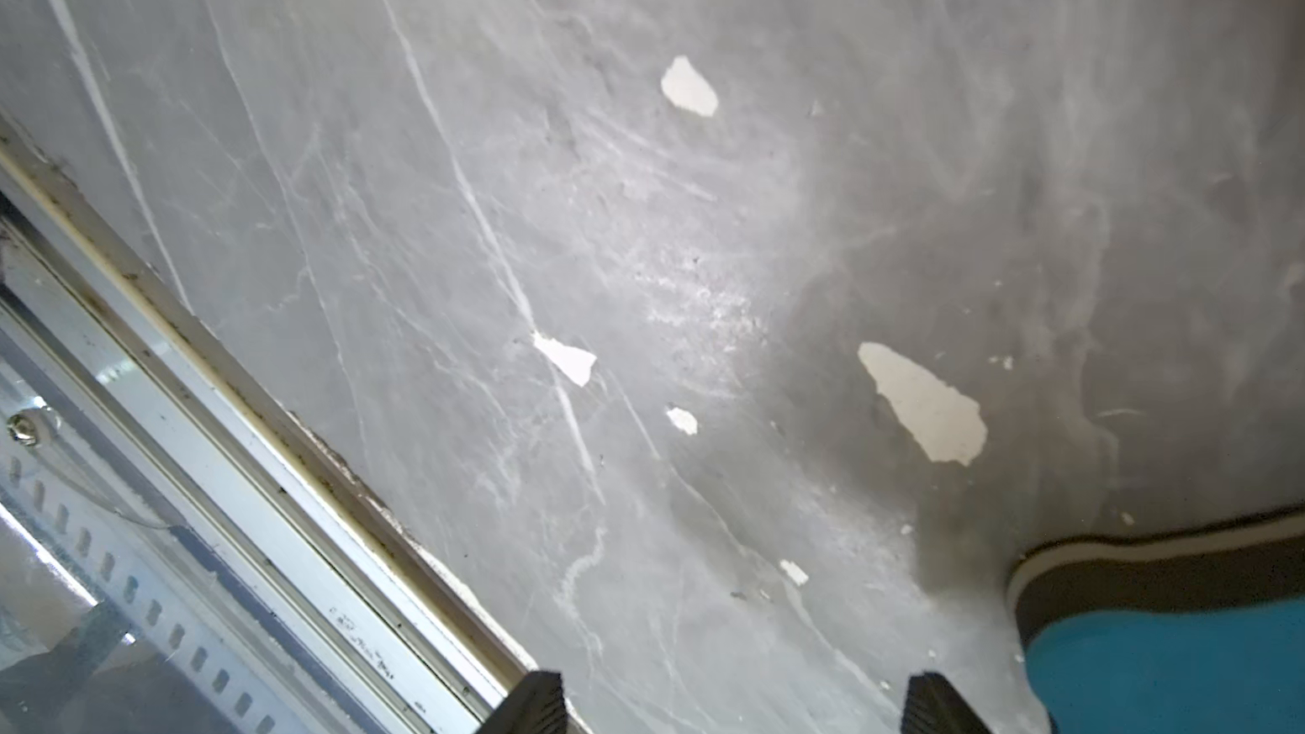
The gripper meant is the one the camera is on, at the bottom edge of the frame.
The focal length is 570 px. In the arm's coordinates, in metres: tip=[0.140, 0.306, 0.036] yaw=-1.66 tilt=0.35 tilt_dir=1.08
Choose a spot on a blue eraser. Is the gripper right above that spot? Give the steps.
Blue eraser: pixel (1297, 702)
Going straight down, the gripper lands at: (771, 585)
Offset right in the picture ≈ 0.072 m
Offset up in the picture ≈ 0.021 m (as if seen from straight overhead; perspective puts the point's pixel below the landing spot)
Picture right, in the arm's axes = (cos(yaw), sin(yaw)) = (cos(-1.66), sin(-1.66)) = (-0.089, -0.996)
Picture up, in the arm's axes = (-sin(yaw), cos(yaw)) = (0.996, -0.089)
Move = offset right × picture right + offset up × picture up = 0.072 × (-0.089, -0.996) + 0.021 × (0.996, -0.089) = (0.015, -0.074) m
New position = tip + move = (0.140, 0.306) + (0.015, -0.074) = (0.155, 0.232) m
Distance to move = √(0.015² + (-0.074)²) = 0.076 m
Lined up (within 0.02 m)? 0.076 ≥ 0.02, so no
